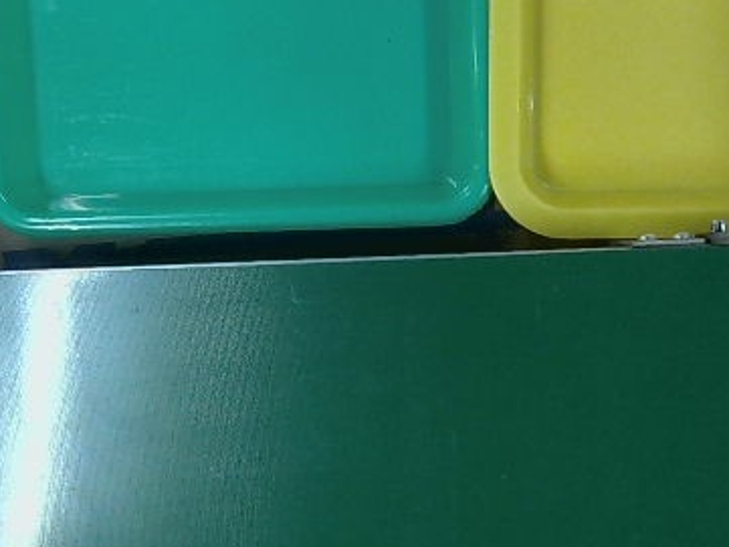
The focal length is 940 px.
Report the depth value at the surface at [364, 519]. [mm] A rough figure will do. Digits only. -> 415
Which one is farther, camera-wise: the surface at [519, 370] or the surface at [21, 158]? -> surface at [21, 158]
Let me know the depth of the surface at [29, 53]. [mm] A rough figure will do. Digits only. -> 475
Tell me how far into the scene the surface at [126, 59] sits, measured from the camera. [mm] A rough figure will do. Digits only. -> 476
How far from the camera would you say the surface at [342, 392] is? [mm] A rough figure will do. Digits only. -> 412
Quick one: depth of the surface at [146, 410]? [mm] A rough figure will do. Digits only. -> 416
